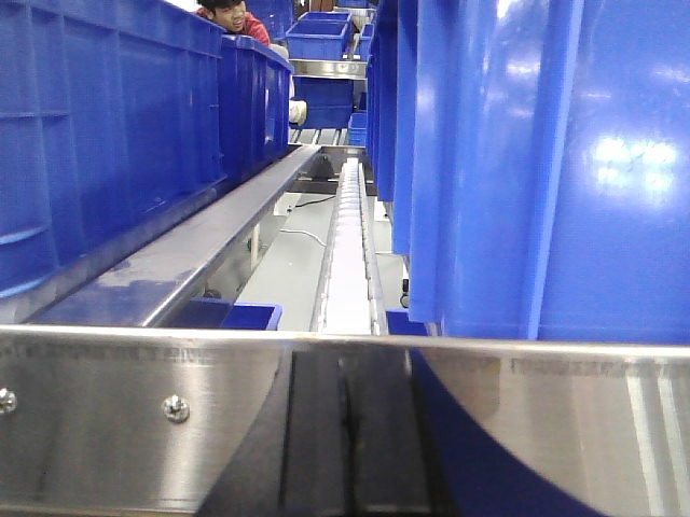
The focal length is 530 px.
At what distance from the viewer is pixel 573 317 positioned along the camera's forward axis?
20.8 cm

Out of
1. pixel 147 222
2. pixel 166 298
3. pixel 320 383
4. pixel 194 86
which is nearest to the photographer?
pixel 320 383

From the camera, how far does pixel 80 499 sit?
0.191 metres

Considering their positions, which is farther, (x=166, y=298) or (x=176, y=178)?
(x=176, y=178)

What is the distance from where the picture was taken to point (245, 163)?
0.686 m

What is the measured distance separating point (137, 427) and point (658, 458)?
190 mm

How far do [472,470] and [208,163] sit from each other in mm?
501

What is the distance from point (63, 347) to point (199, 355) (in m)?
0.051

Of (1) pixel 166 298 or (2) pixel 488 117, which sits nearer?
(2) pixel 488 117

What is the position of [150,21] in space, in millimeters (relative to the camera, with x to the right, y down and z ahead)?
(-136, -155, 379)

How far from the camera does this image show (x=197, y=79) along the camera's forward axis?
500mm

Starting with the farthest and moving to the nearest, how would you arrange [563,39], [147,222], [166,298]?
[147,222] → [166,298] → [563,39]

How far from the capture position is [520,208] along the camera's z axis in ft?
0.636

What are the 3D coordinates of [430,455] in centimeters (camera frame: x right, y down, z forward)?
(1.2, 3.0, 7.5)

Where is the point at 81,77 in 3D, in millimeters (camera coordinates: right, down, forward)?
(-140, -88, 288)

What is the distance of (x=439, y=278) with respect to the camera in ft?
0.745

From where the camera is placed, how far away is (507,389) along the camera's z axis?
0.634ft

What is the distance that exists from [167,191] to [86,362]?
9.86 inches

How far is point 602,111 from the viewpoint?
186mm

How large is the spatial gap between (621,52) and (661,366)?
113 mm

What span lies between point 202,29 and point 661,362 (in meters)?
0.450

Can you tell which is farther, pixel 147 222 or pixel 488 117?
pixel 147 222

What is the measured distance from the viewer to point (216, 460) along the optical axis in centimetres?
19.0
